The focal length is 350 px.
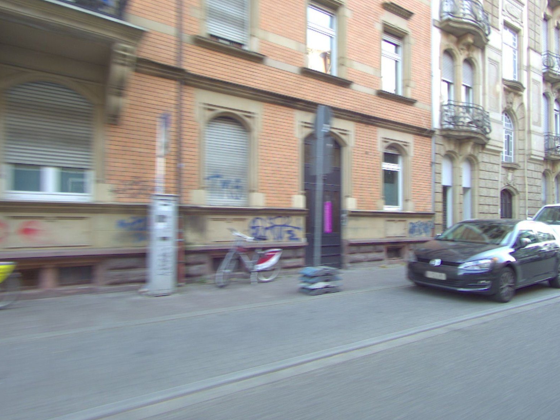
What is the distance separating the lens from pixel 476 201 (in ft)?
44.9

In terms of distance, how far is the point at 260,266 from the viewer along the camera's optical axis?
749 centimetres

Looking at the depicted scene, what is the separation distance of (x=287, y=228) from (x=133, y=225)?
364 centimetres

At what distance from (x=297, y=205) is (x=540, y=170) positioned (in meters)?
14.9

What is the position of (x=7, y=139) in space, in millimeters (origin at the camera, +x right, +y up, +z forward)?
(-4446, 1105, 5537)

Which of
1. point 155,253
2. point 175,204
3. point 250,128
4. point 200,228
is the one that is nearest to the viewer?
point 155,253

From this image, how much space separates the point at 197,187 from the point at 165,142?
1.14 m

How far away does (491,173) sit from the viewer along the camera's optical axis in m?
14.3

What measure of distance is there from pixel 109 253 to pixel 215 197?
251 cm

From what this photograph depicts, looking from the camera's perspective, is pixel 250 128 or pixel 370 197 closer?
pixel 250 128

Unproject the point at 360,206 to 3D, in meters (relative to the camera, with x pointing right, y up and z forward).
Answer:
(2.29, 0.09, 10.13)

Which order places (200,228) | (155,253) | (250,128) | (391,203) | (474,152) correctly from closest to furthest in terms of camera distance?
(155,253)
(200,228)
(250,128)
(391,203)
(474,152)

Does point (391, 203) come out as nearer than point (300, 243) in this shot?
No

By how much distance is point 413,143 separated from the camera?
1153 cm

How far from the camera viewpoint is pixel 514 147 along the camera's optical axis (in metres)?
15.8

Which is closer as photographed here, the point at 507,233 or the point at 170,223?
the point at 170,223

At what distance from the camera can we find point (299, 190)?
8881 mm

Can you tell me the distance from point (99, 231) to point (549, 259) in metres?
9.03

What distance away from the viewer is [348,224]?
9.85 m

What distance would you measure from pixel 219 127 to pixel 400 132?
6102 millimetres

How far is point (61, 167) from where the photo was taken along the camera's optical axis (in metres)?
6.26

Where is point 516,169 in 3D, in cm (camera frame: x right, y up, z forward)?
(1026, 168, 1581)

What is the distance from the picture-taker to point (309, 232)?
362 inches
